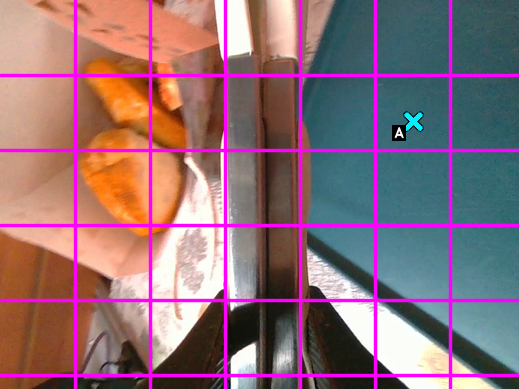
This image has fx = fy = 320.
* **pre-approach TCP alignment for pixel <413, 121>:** Right: 0.11 metres and up: 0.02 metres
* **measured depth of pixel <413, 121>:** 0.22 metres
